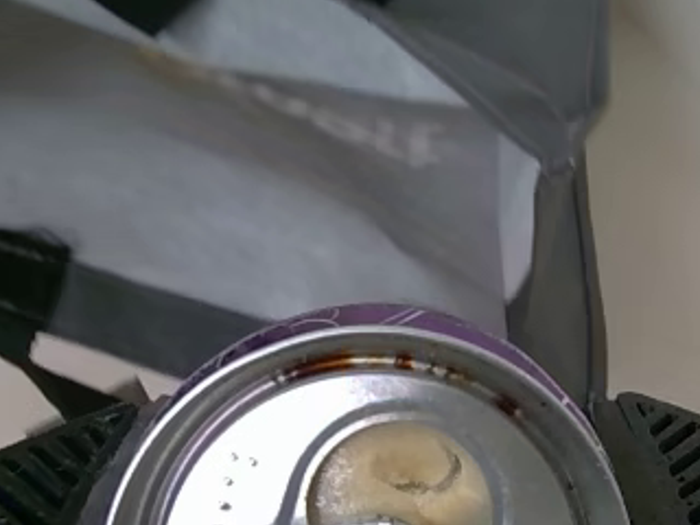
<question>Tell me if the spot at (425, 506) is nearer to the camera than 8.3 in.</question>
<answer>yes</answer>
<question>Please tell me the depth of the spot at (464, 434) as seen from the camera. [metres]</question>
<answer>approximately 0.088 m</answer>
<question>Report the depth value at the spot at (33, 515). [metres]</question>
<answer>approximately 0.094 m</answer>
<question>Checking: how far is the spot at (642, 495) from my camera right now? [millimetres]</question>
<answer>approximately 91 mm</answer>
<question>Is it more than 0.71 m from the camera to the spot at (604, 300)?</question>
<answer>no</answer>
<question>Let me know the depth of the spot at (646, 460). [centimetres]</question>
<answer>approximately 9.7 cm</answer>
